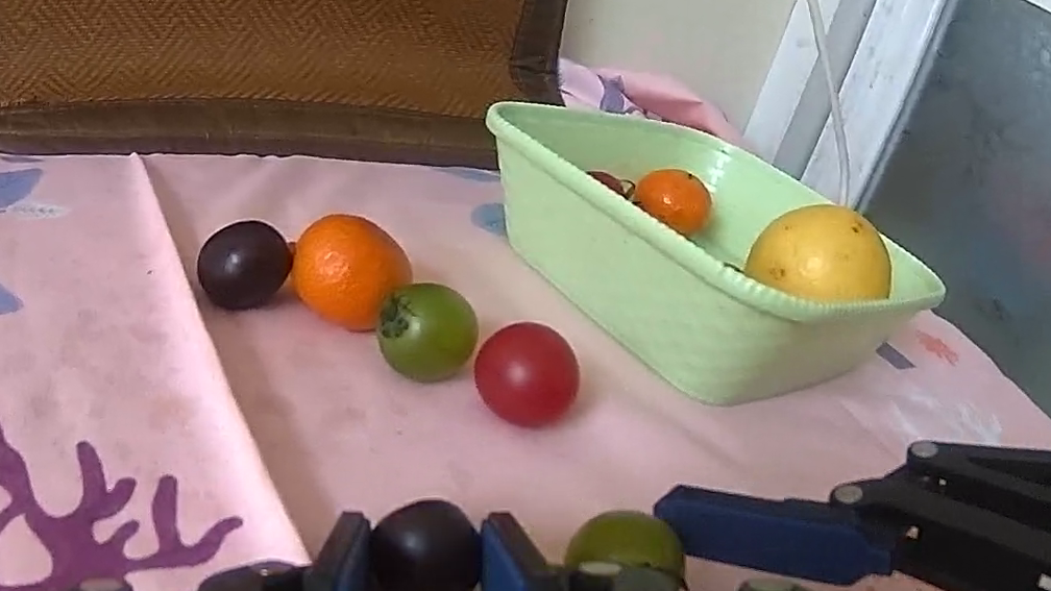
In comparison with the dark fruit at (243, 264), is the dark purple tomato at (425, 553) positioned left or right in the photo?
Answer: right
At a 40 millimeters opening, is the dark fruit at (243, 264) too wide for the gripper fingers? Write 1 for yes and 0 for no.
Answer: 0
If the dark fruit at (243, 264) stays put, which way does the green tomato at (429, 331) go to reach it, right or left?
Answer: left
